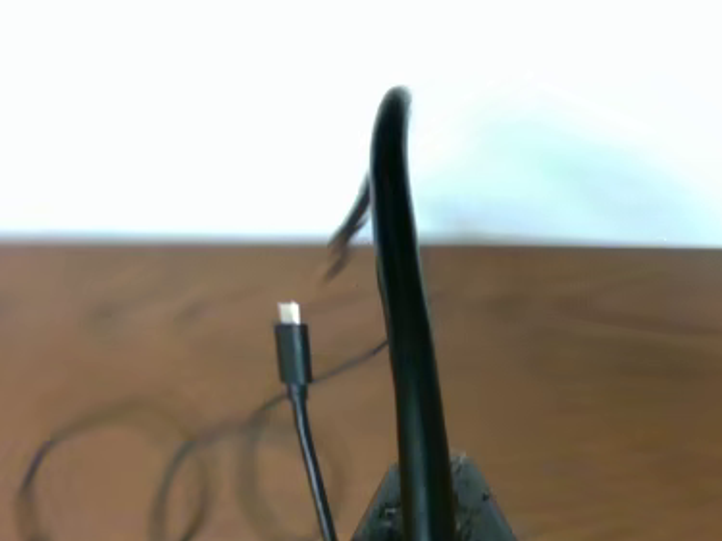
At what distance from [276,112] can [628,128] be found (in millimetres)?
314

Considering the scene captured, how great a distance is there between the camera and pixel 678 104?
51.7cm

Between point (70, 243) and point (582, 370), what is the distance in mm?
578

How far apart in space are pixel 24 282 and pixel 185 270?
0.172 m

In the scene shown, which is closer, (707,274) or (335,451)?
(335,451)

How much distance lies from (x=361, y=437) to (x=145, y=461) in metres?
0.201

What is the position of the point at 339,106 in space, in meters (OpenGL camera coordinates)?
(-0.017, 0.142, -0.554)

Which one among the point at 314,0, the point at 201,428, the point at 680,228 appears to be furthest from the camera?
the point at 680,228

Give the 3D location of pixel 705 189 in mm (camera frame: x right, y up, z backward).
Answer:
(347, 82, -602)

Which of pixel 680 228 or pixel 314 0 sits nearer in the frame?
pixel 314 0

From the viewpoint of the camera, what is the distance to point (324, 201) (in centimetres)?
66.1

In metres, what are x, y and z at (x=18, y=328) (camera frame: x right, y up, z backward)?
(-0.353, -0.061, -0.675)

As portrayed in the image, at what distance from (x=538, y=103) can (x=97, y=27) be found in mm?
360

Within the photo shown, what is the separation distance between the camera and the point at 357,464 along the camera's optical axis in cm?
58.0

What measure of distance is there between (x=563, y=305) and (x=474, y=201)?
151 mm

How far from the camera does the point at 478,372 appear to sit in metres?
0.625

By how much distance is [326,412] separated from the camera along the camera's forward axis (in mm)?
609

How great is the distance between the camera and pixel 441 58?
0.503 metres

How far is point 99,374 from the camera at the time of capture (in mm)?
642

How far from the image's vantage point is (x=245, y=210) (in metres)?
0.683

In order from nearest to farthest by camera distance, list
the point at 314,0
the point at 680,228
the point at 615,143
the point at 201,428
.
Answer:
the point at 314,0 → the point at 615,143 → the point at 201,428 → the point at 680,228

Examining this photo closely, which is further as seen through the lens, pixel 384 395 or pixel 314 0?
pixel 384 395

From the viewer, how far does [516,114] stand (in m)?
0.543
